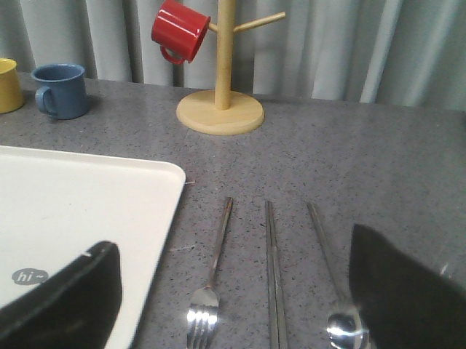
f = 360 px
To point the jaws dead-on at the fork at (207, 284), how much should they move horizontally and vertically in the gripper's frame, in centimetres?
3 cm left and 15 cm down.

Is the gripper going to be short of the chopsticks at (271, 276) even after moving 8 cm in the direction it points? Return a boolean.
True

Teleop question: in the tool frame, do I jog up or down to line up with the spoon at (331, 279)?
Down.

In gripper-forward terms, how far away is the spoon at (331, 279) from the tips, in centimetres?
About 19 cm.

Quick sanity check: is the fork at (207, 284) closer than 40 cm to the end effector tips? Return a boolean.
True

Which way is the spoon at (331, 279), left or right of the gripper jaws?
Right.

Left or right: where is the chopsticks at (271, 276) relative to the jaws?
Right.

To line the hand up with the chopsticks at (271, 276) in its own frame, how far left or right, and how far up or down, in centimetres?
3 cm right and 15 cm down.

